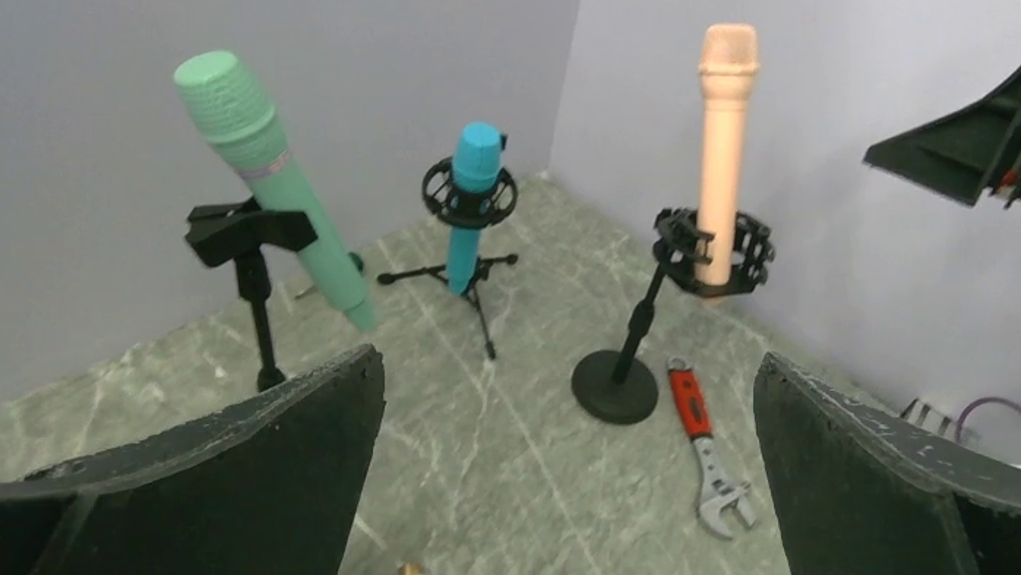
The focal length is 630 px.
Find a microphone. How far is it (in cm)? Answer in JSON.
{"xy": [231, 107], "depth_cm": 35.5}
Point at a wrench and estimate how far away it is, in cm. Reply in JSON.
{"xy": [721, 493], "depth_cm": 69.8}
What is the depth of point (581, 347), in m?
0.833
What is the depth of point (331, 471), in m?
0.118
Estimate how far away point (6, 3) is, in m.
0.462
